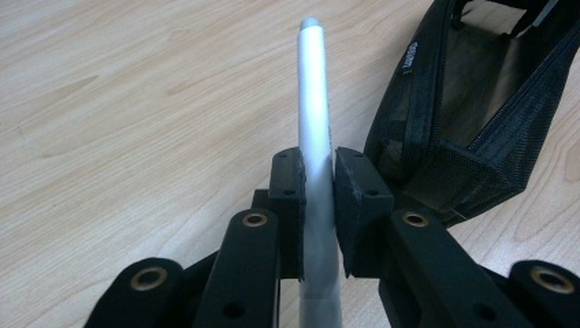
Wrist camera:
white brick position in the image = Not in this picture.
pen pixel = (x=315, y=137)
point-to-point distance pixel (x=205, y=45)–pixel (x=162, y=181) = 12.7 centimetres.
